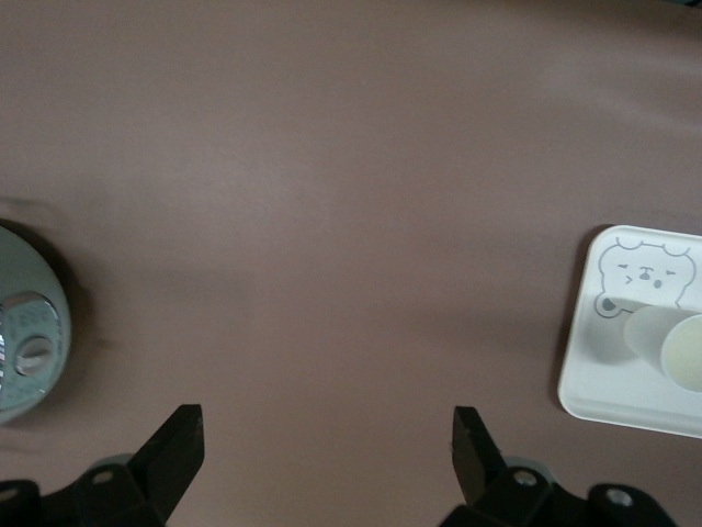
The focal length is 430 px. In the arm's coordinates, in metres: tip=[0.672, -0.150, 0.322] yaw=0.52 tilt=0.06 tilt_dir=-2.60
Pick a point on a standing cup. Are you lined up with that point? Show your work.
Standing cup: pixel (670, 339)
Going straight down, the gripper lands at: (364, 296)
Offset right in the picture: about 0.286 m
Offset up in the picture: about -0.029 m
Picture right, in the arm's axes = (cos(yaw), sin(yaw)) = (cos(0.52), sin(0.52)) = (0.868, 0.497)
Picture up, in the arm's axes = (-sin(yaw), cos(yaw)) = (-0.497, 0.868)
Move = offset right * picture right + offset up * picture up = 0.286 * (0.868, 0.497) + (-0.029) * (-0.497, 0.868) = (0.263, 0.117) m
New position = tip + move = (0.672, -0.150) + (0.263, 0.117) = (0.935, -0.033) m
Length of the move = sqrt(0.263^2 + 0.117^2) = 0.288 m
Lined up (within 0.02 m)? 0.288 >= 0.02, so no
